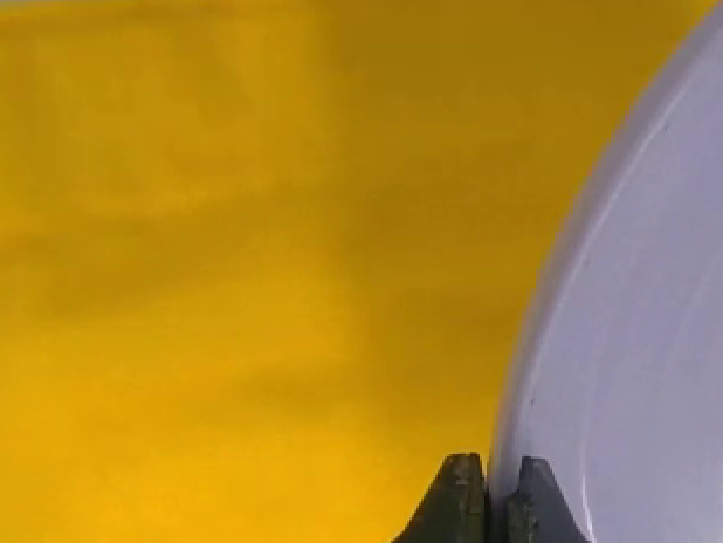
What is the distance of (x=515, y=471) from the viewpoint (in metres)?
0.131

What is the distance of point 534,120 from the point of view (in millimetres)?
259

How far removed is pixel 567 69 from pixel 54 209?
0.456 ft

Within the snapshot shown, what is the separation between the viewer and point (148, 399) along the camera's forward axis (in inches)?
9.58

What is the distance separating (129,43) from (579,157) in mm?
124

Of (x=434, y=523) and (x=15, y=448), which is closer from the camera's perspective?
(x=434, y=523)

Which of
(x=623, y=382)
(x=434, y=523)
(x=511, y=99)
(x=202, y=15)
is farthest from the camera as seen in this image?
(x=511, y=99)

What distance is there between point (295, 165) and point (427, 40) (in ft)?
0.155

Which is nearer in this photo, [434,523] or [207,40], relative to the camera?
[434,523]

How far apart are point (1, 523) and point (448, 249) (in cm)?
13.6

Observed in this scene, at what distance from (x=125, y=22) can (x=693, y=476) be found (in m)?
0.159

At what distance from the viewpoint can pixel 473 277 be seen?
0.264 m

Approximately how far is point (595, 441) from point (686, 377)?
20 mm

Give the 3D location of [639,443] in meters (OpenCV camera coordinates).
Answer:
(0.047, 0.029, 0.149)

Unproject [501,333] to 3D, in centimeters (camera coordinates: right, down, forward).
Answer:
(4.2, 1.9, 27.2)

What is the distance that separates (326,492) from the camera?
0.267 metres

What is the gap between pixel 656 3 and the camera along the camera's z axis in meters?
0.263

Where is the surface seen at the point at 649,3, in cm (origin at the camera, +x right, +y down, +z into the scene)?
(8.3, -7.7, 26.2)

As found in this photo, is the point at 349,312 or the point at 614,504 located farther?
the point at 349,312

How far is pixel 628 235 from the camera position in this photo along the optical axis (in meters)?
0.132

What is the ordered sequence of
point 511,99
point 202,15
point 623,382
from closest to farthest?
point 623,382 → point 202,15 → point 511,99

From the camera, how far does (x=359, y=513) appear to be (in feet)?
0.894

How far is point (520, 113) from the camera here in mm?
257
